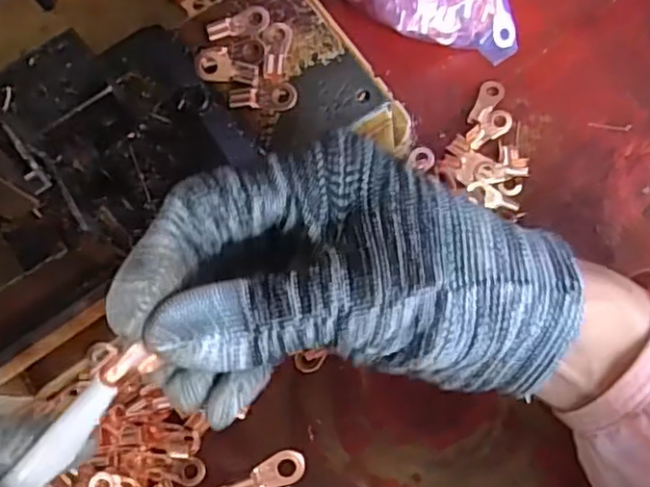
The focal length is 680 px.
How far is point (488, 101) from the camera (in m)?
0.328
